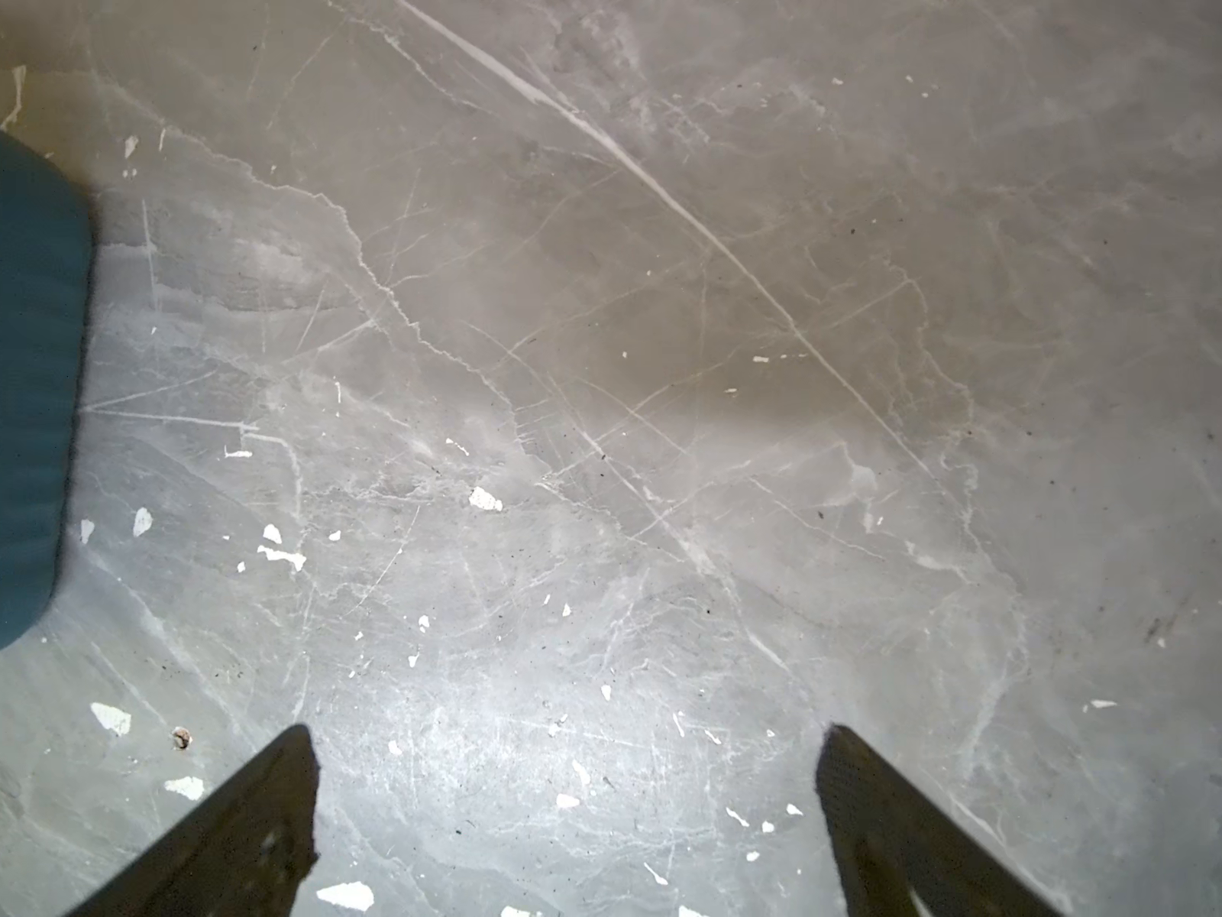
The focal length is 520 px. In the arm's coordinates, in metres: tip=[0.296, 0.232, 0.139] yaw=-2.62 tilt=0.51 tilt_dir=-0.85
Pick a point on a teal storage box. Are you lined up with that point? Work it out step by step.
Teal storage box: pixel (8, 265)
Where the gripper would land: (590, 597)
Gap right in the image ≈ -0.236 m
Gap up in the image ≈ 0.127 m
Image right, in the arm's axes = (cos(yaw), sin(yaw)) = (cos(-2.62), sin(-2.62)) = (-0.867, -0.498)
Image up, in the arm's axes = (-sin(yaw), cos(yaw)) = (0.498, -0.867)
Move = gap right × image right + gap up × image up = -0.236 × (-0.867, -0.498) + 0.127 × (0.498, -0.867) = (0.268, 0.007) m
New position = tip + move = (0.296, 0.232) + (0.268, 0.007) = (0.564, 0.239) m
Distance to move = √(0.268² + 0.007²) = 0.268 m
Lined up (within 0.02 m)? 0.268 ≥ 0.02, so no
